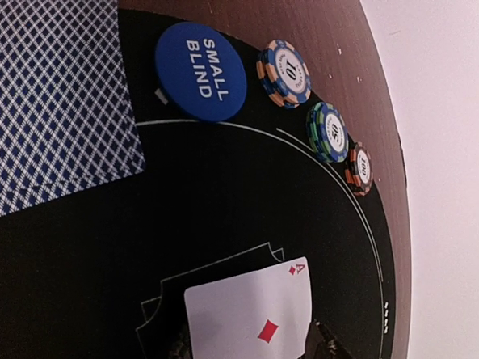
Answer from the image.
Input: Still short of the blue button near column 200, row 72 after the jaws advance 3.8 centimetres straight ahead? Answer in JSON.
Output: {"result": true}
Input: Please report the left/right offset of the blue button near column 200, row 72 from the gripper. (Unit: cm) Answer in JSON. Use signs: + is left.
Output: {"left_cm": 2.1}
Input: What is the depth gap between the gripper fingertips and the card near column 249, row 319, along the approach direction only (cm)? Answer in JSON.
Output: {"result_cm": 2.0}
